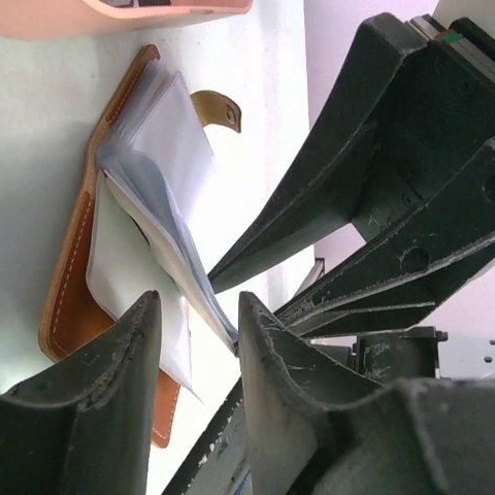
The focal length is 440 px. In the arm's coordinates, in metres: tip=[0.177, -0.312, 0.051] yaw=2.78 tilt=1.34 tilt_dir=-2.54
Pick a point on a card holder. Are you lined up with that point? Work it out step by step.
Card holder: pixel (74, 322)
Going straight down, the gripper lands at: (114, 299)
Gap right in the image ≈ -0.017 m
Gap up in the image ≈ -0.006 m
Image right, in the arm's axes = (cos(yaw), sin(yaw)) = (cos(2.78), sin(2.78)) = (-0.935, 0.354)
Image up, in the arm's axes = (-sin(yaw), cos(yaw)) = (-0.354, -0.935)
Move = gap right * image right + gap up * image up = -0.017 * (-0.935, 0.354) + (-0.006) * (-0.354, -0.935) = (0.018, 0.000) m
New position = tip + move = (0.177, -0.312) + (0.018, 0.000) = (0.195, -0.312) m
Length of the move = sqrt(0.018^2 + 0.000^2) = 0.018 m
Lined up (within 0.02 m)? 0.018 < 0.02, so yes
